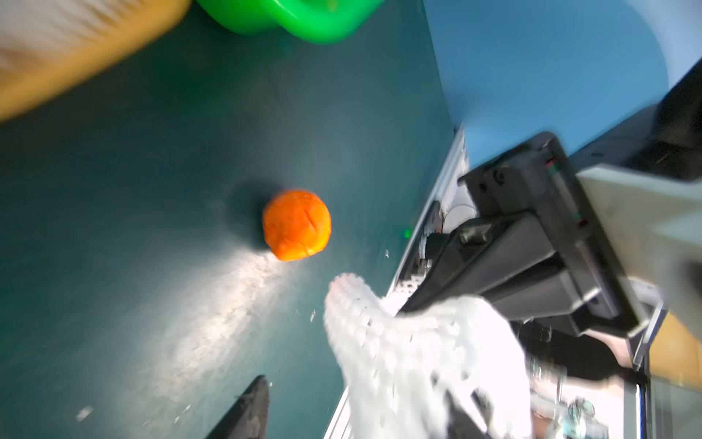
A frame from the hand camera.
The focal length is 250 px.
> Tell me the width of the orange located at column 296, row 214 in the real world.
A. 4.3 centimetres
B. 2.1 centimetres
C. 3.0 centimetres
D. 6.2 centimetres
D
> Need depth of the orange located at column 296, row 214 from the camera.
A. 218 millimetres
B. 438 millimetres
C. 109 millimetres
A
